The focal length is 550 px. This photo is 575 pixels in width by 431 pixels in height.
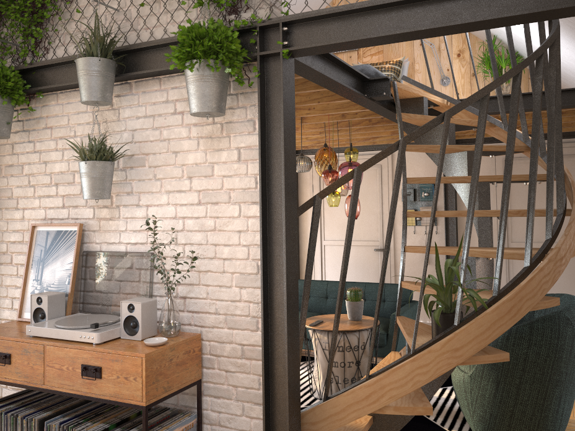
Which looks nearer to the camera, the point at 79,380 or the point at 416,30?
the point at 416,30

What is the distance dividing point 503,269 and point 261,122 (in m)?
4.98

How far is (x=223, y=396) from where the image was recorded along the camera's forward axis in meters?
2.87

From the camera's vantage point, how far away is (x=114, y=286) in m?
3.16

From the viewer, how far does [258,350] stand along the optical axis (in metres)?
2.77

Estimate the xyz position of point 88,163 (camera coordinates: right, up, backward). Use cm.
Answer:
(-105, 28, -292)

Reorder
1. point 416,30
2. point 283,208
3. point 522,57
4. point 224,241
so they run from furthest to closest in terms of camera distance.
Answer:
1. point 522,57
2. point 224,241
3. point 283,208
4. point 416,30

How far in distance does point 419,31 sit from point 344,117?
2.54m

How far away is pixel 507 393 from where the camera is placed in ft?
11.7

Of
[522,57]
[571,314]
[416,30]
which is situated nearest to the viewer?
[416,30]

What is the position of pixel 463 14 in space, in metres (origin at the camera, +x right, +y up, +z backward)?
(0.74, 0.85, -2.25)

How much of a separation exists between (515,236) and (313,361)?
2.90 m

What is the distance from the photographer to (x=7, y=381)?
292 centimetres

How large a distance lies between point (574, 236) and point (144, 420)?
94.4 inches

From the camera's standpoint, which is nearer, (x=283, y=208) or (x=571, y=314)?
(x=283, y=208)

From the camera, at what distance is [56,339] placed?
111 inches

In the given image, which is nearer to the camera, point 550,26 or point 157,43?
point 157,43

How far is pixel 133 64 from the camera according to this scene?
3054 millimetres

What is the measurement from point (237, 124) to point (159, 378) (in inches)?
50.5

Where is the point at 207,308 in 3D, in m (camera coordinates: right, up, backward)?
(-0.42, -0.48, -2.91)

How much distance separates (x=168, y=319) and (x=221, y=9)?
1.58 m

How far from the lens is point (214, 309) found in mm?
2890

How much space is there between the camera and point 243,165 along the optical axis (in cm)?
279
